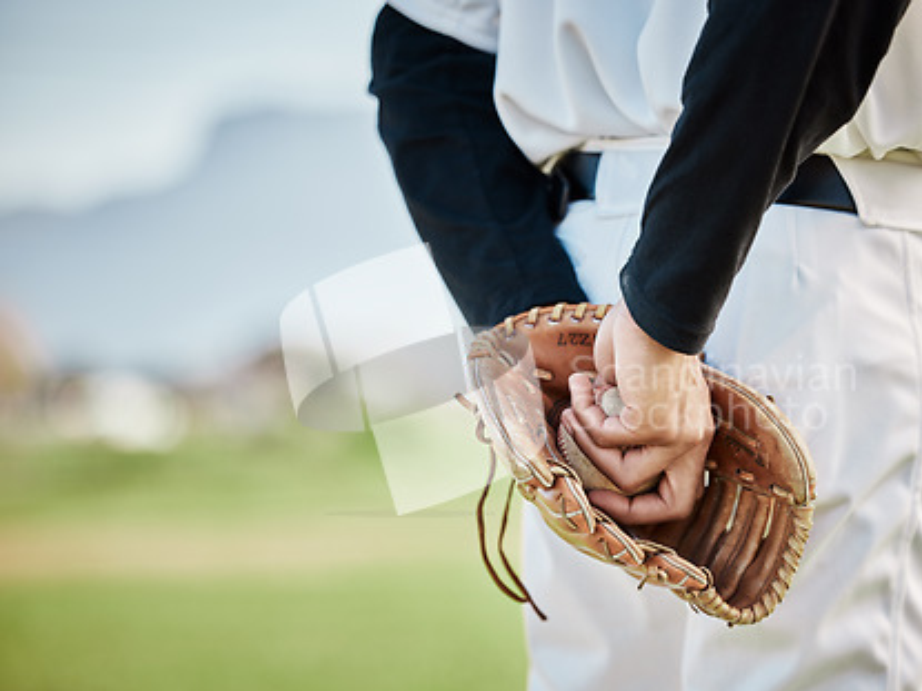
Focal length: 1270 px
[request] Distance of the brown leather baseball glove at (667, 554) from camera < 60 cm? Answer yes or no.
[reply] no
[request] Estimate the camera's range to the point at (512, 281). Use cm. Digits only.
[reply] 94.7
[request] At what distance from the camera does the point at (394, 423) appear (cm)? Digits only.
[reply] 101.5
